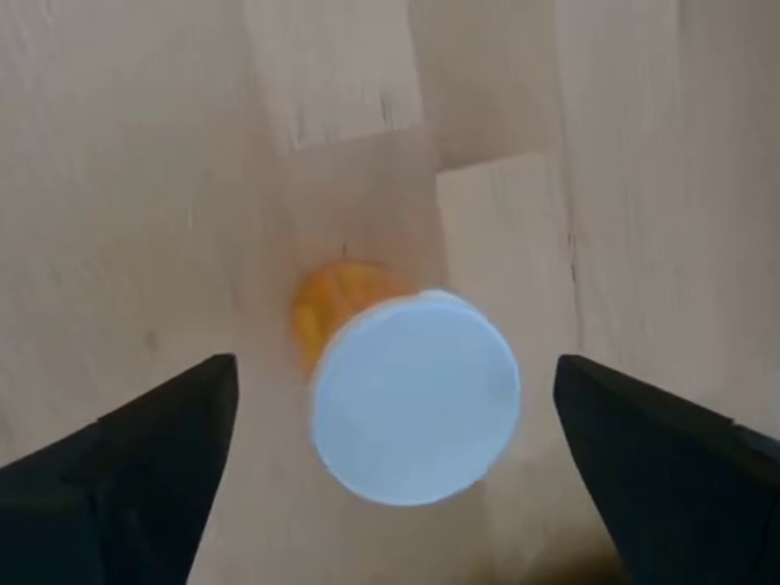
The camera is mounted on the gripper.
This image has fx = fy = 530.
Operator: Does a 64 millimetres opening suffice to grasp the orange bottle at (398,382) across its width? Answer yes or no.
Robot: yes
